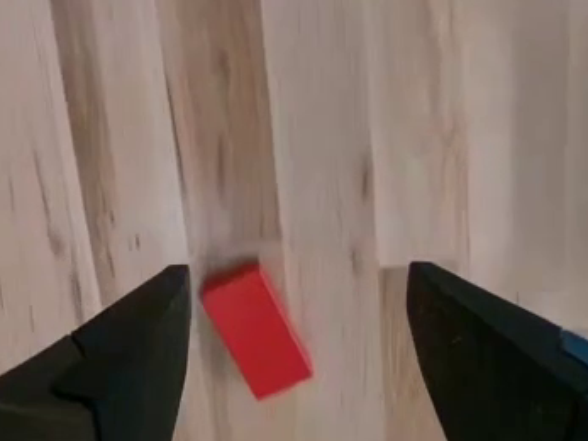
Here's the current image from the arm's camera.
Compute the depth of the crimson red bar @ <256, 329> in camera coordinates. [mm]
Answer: 249 mm
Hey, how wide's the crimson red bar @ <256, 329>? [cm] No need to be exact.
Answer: 3 cm
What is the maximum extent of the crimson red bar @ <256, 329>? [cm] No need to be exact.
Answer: 6 cm
